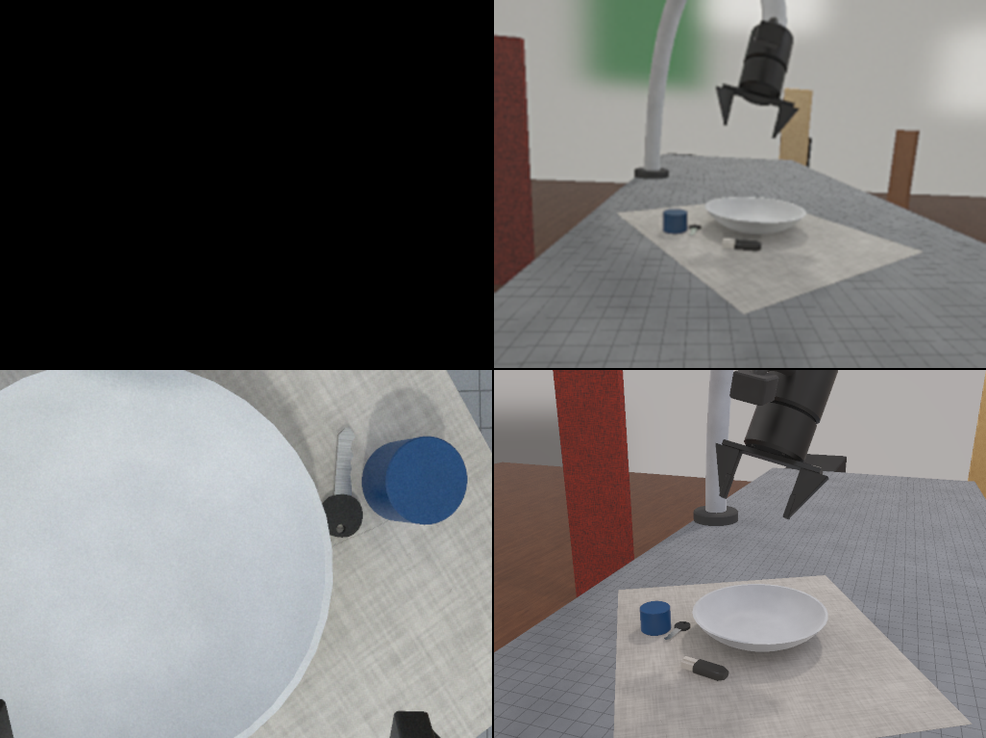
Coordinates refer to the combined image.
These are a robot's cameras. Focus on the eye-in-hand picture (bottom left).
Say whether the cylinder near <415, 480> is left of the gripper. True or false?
False.

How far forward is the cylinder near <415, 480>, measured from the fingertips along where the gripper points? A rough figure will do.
14 centimetres.

